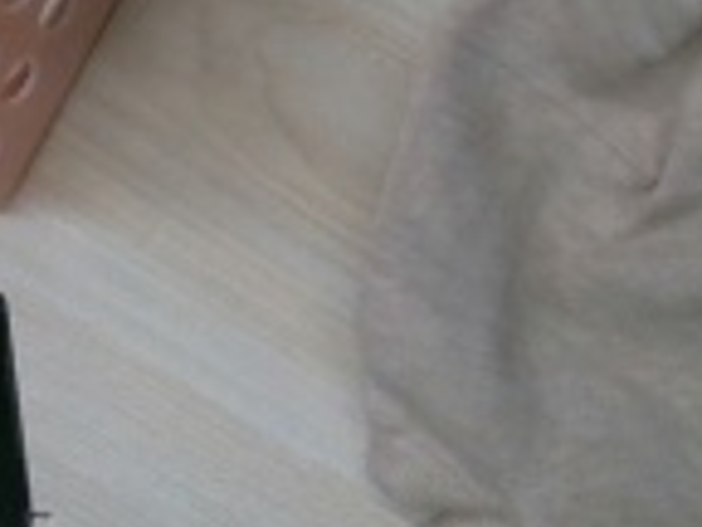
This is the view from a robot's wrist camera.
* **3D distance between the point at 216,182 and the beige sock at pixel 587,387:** 84 millimeters
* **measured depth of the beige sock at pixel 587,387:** 201 millimeters
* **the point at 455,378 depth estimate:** 205 millimeters
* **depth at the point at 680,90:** 198 millimeters
